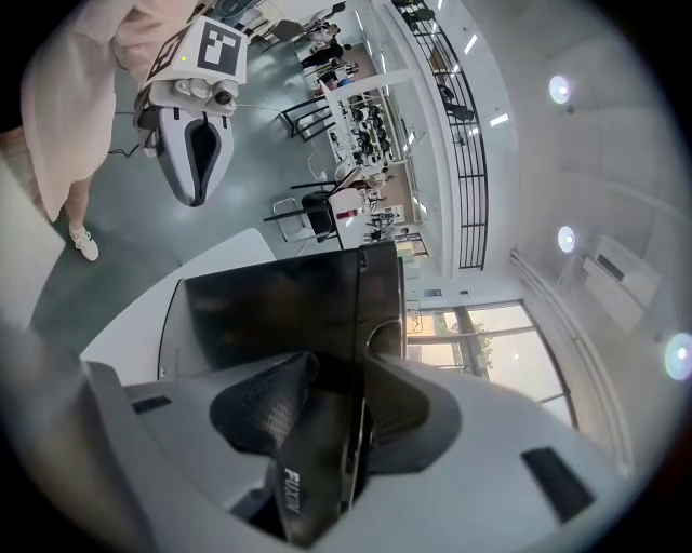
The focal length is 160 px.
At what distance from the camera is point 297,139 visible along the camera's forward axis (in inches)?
85.64

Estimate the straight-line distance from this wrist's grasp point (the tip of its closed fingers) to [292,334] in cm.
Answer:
2.9

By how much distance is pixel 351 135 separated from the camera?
326.3 centimetres

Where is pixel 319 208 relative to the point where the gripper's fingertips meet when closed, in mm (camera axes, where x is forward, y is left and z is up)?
(1331, 165, 646)

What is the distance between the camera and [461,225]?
368.4cm

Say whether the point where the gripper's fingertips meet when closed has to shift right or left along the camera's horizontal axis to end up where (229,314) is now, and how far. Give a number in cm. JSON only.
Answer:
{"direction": "left", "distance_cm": 9.8}

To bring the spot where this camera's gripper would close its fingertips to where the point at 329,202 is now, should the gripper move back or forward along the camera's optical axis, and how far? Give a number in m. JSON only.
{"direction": "forward", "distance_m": 1.295}

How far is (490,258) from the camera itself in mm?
3755

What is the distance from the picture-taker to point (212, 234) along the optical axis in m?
1.098

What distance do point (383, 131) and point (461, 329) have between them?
16.648 feet

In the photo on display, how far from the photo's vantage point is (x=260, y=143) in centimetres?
151.0

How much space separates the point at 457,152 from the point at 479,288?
3.501 metres

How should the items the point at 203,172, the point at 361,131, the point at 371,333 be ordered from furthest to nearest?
the point at 361,131, the point at 203,172, the point at 371,333

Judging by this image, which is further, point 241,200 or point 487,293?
point 487,293

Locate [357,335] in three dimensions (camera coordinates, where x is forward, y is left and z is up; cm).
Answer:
(10.2, -1.2, -4.0)

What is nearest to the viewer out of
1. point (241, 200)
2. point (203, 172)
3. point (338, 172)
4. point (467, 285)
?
point (203, 172)

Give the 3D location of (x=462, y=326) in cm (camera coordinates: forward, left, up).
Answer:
(329.0, -299.7, -129.1)

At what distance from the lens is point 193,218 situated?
37.67 inches

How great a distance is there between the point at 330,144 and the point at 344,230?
3.203m

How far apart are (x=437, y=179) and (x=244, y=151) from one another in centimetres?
415.2

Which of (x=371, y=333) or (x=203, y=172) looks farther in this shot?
(x=203, y=172)

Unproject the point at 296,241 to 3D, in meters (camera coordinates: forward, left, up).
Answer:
(2.051, 0.534, 0.414)

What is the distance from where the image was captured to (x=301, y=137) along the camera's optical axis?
2.251 meters

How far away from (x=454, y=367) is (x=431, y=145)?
4952 millimetres

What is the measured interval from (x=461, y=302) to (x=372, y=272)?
4739 millimetres

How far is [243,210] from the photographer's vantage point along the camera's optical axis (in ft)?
4.484

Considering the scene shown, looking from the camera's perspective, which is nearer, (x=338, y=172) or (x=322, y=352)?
(x=322, y=352)
